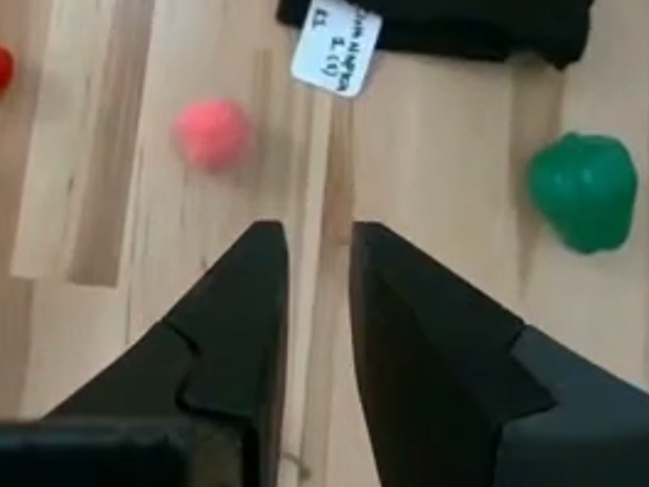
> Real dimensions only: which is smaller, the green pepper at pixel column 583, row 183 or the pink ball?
pink ball
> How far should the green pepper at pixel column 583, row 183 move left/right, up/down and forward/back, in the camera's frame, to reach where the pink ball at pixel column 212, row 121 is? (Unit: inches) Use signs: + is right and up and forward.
(-6.5, 1.1, -0.9)
